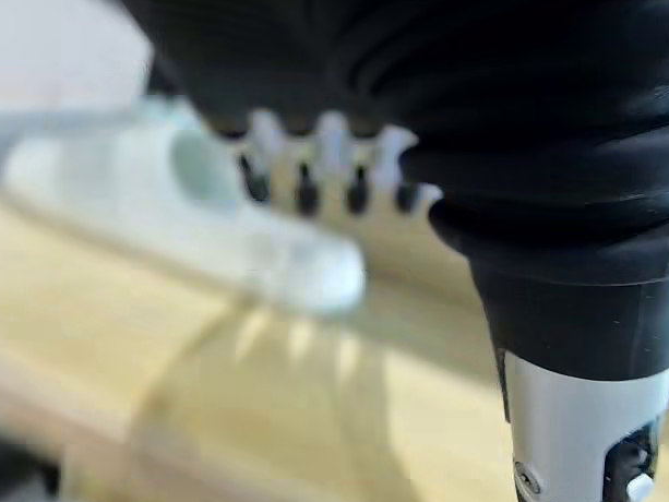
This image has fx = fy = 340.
Estimate how far from the lens pixel (x=647, y=37) is. I need it in mm. No need to be exact. Use a full sentence.
Answer: The range from the camera to pixel (x=647, y=37) is 45 millimetres.
How far back from the lens is pixel (x=521, y=384) (mm)? No need to be exact. Use a full sentence.
Answer: Pixel (x=521, y=384) appears at a camera distance of 85 millimetres.
Tell me the distance from the viewpoint to pixel (x=566, y=246). I need it in mm. No need to be exact. Use a full sentence.
Answer: The distance from the camera to pixel (x=566, y=246) is 60 millimetres.
How much more distant than pixel (x=617, y=87) is pixel (x=594, y=452) (mm)? No need to be exact. Use a full sentence.
Answer: Pixel (x=594, y=452) sits deeper in the scene than pixel (x=617, y=87), by 31 millimetres.
What's the range from the camera to pixel (x=478, y=157) (mm)? No need to be exact. Use a full sentence.
Answer: The distance from the camera to pixel (x=478, y=157) comes out to 61 millimetres.
what depth is pixel (x=629, y=489) at
I need it in mm. No need to be exact. Use a full sentence.
Answer: The range from the camera to pixel (x=629, y=489) is 82 millimetres.
How far is it from pixel (x=594, y=452) over to pixel (x=478, y=157) (mm)? No need to be exact. Use a full sentence.
Answer: In the real scene, pixel (x=594, y=452) and pixel (x=478, y=157) are separated by 80 millimetres, point to point.
In the actual world, pixel (x=566, y=246) is how far from pixel (x=617, y=87) (mm)? No need to be exact. Tell me briefly.
Answer: Straight-line distance, pixel (x=566, y=246) to pixel (x=617, y=87): 25 millimetres.
